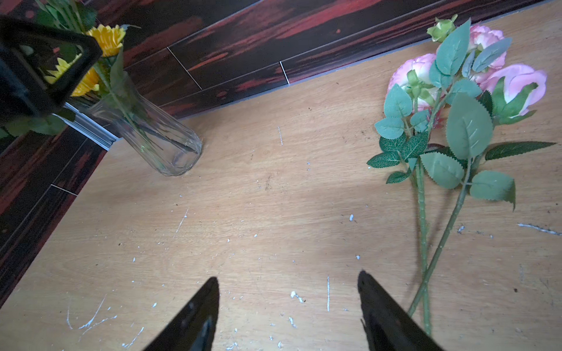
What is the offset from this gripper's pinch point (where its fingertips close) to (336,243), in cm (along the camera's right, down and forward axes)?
(6.5, 3.0, 15.0)

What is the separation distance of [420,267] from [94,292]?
0.51 m

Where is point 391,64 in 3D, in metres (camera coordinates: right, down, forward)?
(0.205, -0.196, 0.377)

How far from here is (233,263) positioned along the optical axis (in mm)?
280

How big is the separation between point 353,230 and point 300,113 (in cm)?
24.3

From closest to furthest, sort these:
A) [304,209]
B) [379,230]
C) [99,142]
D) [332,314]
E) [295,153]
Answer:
1. [332,314]
2. [379,230]
3. [304,209]
4. [295,153]
5. [99,142]

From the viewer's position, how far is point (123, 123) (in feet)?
1.09

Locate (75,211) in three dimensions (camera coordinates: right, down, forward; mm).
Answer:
(-546, 93, 512)

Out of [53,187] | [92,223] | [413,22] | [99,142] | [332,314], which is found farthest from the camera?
[99,142]

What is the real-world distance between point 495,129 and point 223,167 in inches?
16.43

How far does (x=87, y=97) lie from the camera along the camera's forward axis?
0.969 ft

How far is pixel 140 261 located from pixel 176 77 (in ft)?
1.30

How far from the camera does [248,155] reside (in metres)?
0.39

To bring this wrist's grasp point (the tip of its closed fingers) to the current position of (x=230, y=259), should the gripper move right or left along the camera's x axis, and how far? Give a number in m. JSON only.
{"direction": "left", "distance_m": 0.079}

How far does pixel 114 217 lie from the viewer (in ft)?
1.44

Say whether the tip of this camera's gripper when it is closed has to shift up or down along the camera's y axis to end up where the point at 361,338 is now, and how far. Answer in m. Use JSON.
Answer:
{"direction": "down", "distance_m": 0.099}

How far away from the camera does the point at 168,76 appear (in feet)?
1.61

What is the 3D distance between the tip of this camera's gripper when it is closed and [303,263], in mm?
162

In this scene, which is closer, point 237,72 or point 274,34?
point 274,34

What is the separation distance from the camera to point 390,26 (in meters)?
0.38

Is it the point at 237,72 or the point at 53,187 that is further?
the point at 53,187

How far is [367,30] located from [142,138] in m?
0.48

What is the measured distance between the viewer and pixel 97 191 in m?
0.53

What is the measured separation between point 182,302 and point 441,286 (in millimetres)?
316

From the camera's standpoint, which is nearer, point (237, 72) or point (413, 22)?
point (413, 22)

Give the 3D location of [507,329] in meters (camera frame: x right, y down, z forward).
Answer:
(0.185, 0.120, 0.162)

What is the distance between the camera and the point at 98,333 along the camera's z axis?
0.30m
